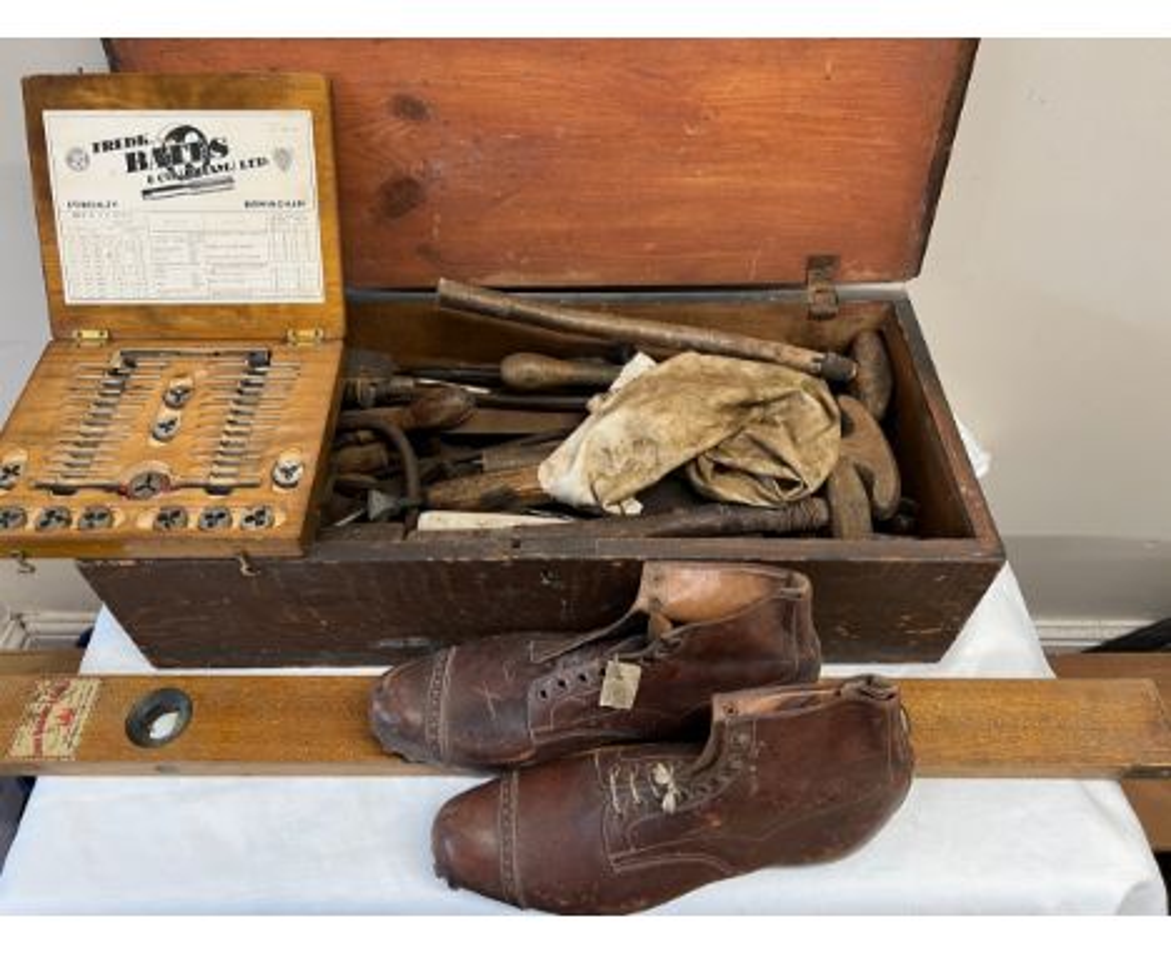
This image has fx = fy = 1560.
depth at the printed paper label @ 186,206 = 115.5 cm
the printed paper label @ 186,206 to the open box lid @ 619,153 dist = 32.6 cm
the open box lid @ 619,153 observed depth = 119.2 cm
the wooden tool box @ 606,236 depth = 123.7 cm
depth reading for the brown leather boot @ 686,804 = 101.4 cm
